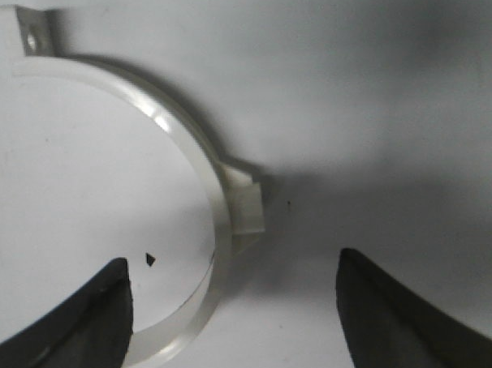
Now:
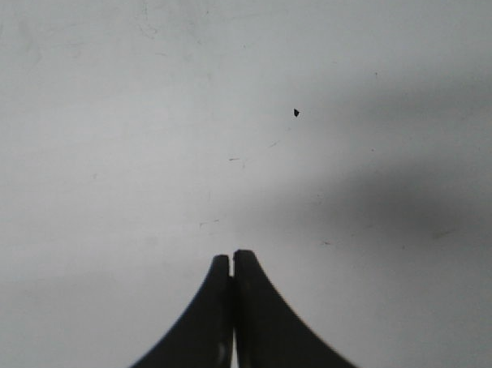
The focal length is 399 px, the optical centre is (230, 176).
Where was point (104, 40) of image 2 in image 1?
out of view
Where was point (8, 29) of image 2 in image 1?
out of view
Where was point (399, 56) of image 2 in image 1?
[322, 167]
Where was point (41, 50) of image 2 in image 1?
out of view
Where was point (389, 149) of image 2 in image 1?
[301, 315]
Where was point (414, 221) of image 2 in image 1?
out of view
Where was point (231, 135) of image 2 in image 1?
[33, 285]
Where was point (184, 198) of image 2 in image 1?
out of view
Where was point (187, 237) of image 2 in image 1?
out of view
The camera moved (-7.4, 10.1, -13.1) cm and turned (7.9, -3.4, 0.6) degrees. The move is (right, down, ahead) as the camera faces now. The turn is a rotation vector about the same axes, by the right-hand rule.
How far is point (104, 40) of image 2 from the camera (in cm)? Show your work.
In image 1: out of view, so can't triangulate
Estimated depth ≈ 29.8 cm
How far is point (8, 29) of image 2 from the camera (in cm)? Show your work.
In image 1: out of view, so can't triangulate
Estimated depth ≈ 30.3 cm
